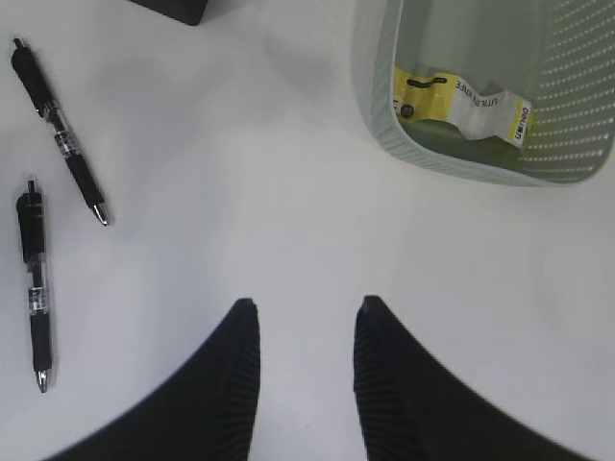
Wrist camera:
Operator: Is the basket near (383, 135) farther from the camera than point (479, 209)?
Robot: No.
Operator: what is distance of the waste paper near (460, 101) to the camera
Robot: 0.36 m.
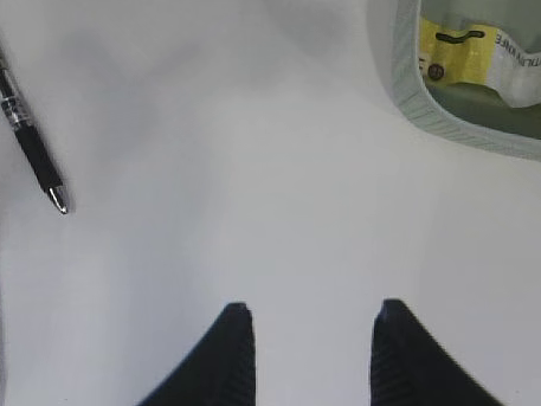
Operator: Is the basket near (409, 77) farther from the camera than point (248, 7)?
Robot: No.
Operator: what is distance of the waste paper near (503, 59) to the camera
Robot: 0.35 m.
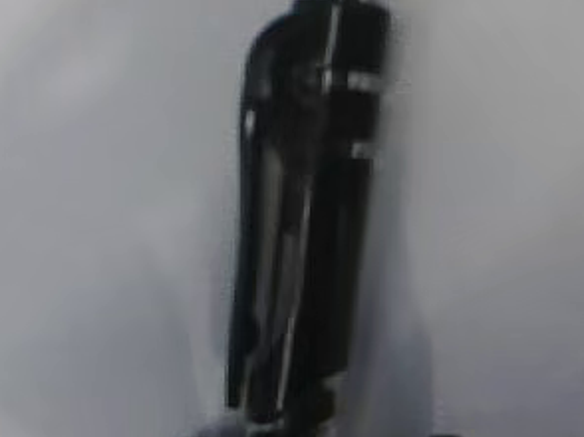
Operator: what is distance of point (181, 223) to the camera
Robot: 0.12 m.
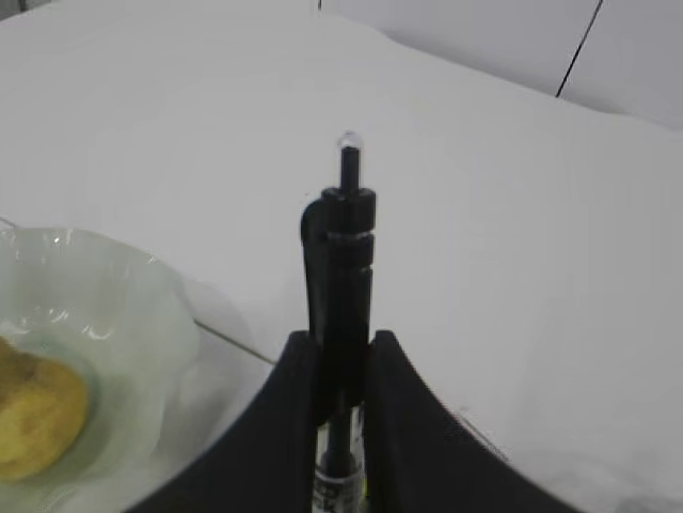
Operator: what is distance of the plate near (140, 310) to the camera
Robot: 0.37 m.
